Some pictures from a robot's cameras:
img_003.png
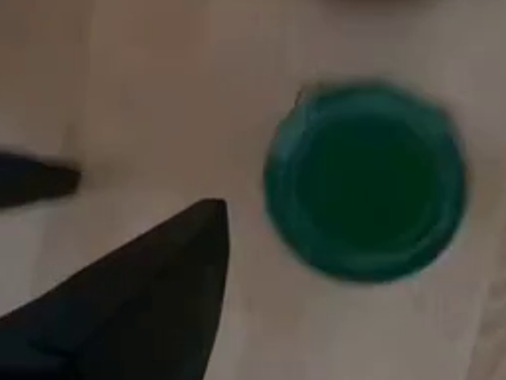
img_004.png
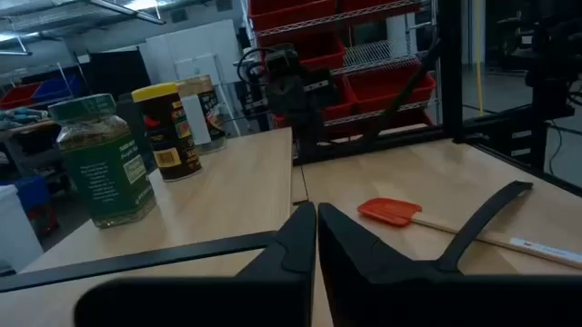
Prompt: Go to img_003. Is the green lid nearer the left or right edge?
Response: right

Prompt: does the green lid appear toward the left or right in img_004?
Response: left

